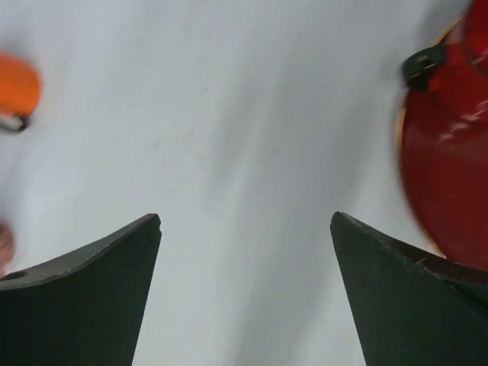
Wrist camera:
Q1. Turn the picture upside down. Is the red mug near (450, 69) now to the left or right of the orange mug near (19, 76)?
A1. left

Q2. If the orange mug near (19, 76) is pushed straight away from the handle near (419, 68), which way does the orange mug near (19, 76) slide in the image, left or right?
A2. left

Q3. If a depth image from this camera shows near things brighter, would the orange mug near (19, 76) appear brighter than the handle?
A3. no

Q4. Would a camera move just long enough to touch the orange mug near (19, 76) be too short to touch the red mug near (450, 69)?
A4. no

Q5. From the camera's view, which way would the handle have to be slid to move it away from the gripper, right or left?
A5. right

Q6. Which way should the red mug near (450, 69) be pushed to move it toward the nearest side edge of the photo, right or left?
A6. right

